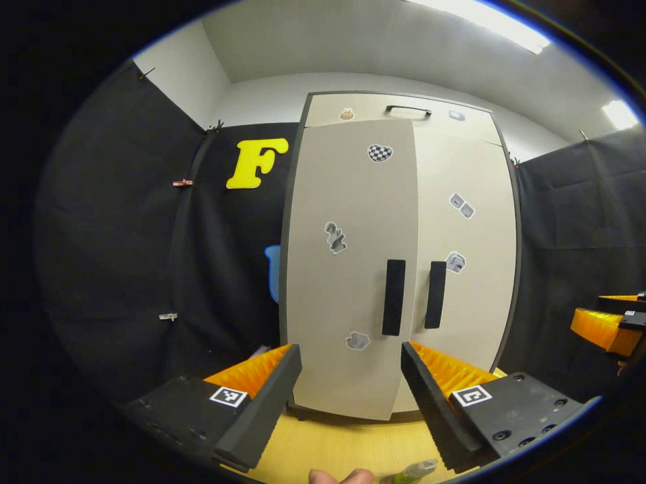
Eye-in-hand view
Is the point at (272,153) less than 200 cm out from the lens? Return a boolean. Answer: True
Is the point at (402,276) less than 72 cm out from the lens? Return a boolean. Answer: True
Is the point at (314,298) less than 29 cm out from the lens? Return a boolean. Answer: False
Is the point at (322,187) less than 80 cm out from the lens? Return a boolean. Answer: True
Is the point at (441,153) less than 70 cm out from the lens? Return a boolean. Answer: True
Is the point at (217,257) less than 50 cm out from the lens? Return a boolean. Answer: False
